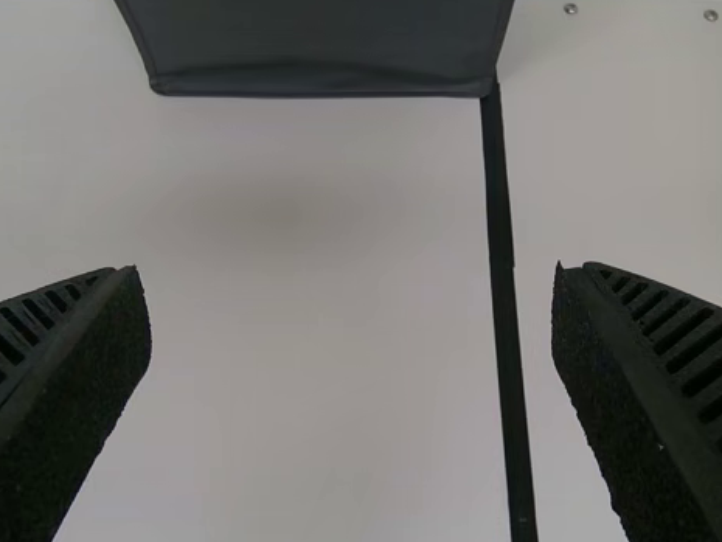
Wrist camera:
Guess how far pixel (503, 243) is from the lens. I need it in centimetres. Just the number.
47
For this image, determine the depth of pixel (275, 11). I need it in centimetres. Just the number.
43
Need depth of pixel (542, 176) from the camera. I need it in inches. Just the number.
20
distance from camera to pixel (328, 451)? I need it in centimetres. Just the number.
42
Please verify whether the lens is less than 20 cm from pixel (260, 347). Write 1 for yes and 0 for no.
0
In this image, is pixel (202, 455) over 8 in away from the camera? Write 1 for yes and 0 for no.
1
